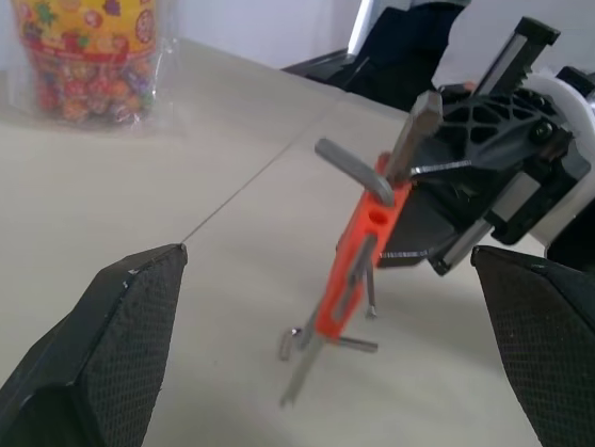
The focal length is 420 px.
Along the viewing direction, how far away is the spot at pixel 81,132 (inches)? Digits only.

17.7

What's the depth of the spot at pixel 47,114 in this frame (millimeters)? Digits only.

444

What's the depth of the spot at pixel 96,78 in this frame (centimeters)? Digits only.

43.0

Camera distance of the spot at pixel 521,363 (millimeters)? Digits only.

80

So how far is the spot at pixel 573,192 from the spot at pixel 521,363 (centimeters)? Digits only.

9.9

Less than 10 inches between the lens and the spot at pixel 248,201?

no

